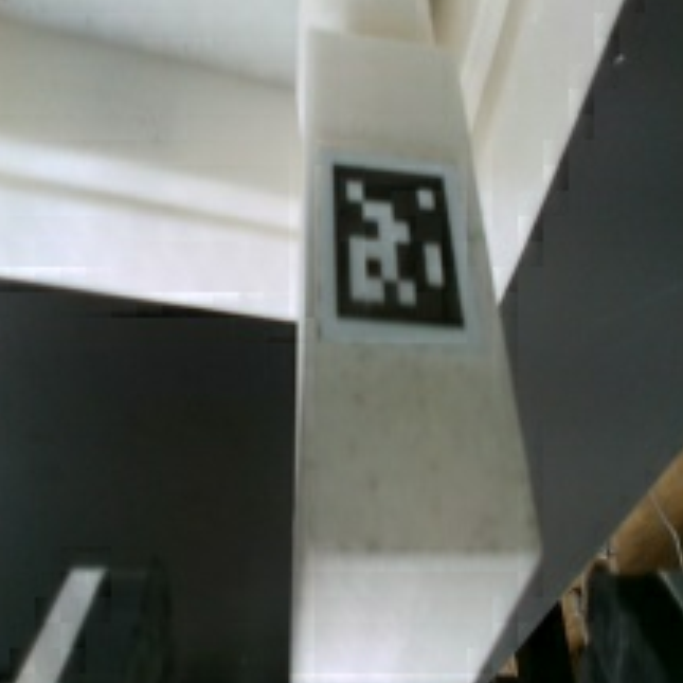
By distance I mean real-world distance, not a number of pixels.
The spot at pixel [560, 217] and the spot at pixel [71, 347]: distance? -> Approximately 19 centimetres.
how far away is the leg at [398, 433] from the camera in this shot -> Approximately 7 centimetres.
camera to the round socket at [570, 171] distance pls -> No round socket visible.
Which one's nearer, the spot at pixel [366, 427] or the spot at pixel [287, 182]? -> The spot at pixel [366, 427].
